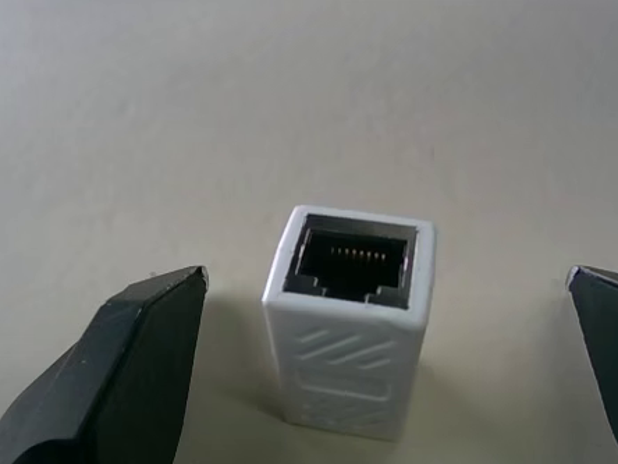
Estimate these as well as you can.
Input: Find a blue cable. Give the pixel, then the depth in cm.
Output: I can't find the blue cable in this picture.
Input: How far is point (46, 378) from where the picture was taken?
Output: 6.6 cm
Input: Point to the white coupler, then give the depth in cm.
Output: (350, 319), 7.5 cm
